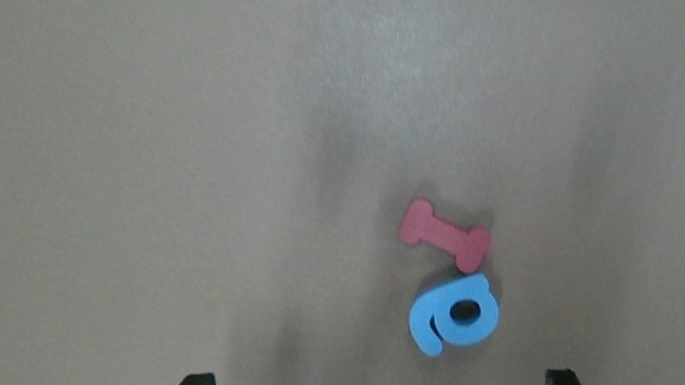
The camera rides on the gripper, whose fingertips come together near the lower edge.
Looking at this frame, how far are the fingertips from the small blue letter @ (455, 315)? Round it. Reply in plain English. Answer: The gap between the jaw tips and the small blue letter @ (455, 315) is about 0.05 m.
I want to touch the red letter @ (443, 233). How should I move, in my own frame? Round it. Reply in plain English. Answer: Getting the fingertips onto the red letter @ (443, 233) requires moving 0.02 m right, 0.03 m up and 0.04 m forward.
